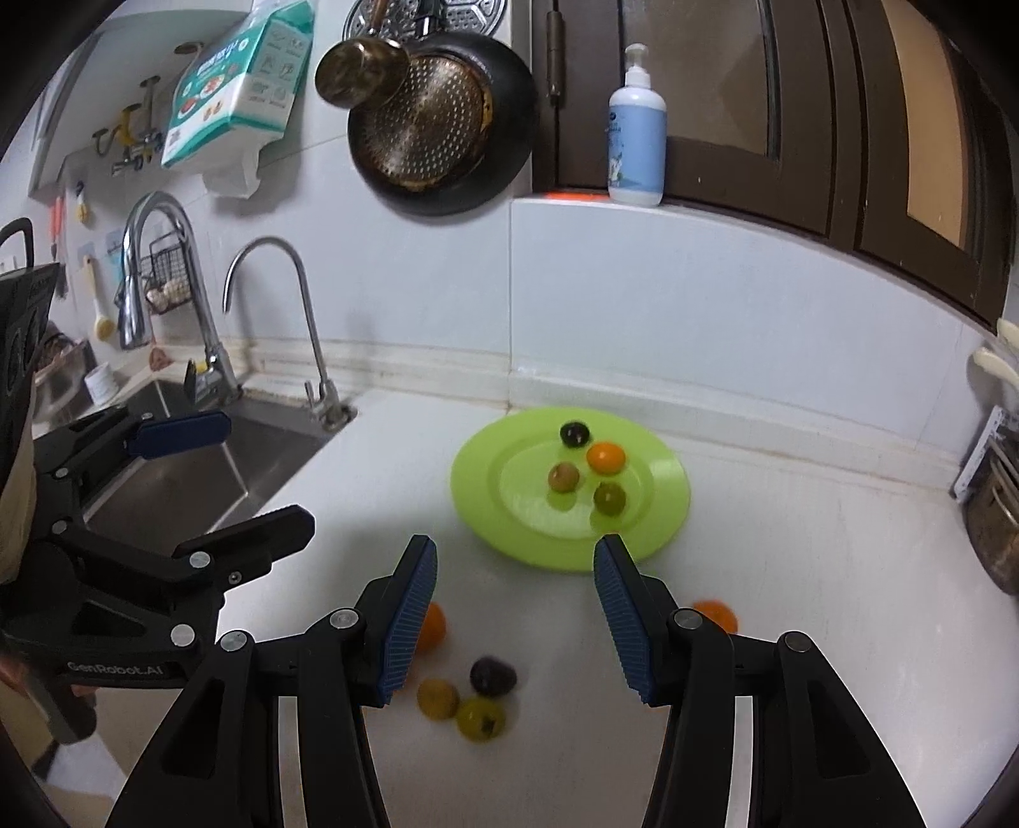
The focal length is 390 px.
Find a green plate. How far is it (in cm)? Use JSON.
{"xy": [504, 499], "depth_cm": 34.5}
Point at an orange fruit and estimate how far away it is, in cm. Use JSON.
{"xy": [606, 458], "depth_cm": 35.7}
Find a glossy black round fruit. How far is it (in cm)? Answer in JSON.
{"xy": [493, 677], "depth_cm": 19.8}
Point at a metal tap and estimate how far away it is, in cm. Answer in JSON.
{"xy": [330, 409], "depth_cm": 46.2}
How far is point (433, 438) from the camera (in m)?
0.428
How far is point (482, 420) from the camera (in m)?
0.457
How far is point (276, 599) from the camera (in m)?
0.251
